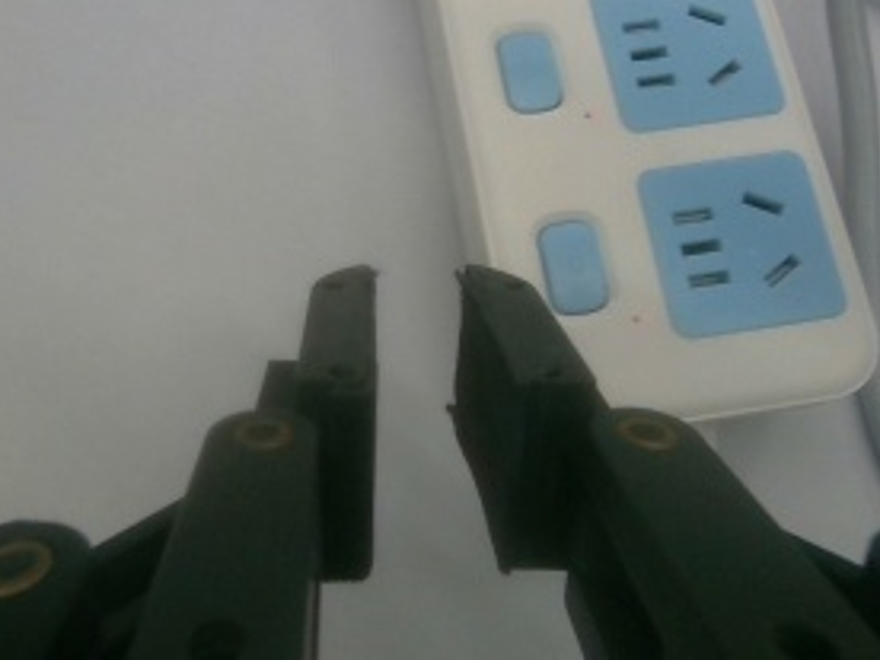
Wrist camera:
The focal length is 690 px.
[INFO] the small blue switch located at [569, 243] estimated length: 18 millimetres.
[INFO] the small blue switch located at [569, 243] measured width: 11 millimetres.
